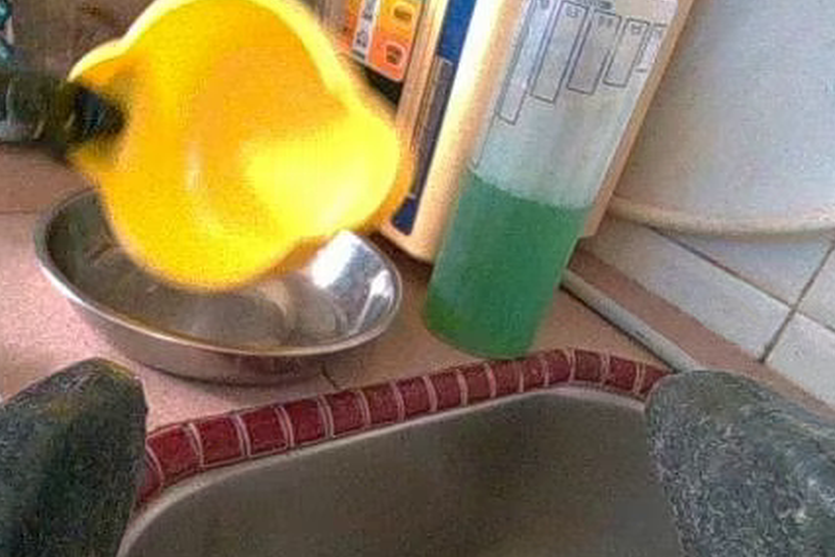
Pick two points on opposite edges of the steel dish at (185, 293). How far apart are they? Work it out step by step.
Physical size ≈ 13.8 cm
Edge pixels: (43, 270), (388, 327)
Size in pixels = √((388 - 43)² + (327 - 270)²) = 350 px
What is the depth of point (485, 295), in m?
0.370
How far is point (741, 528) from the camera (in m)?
0.079
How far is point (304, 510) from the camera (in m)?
0.335
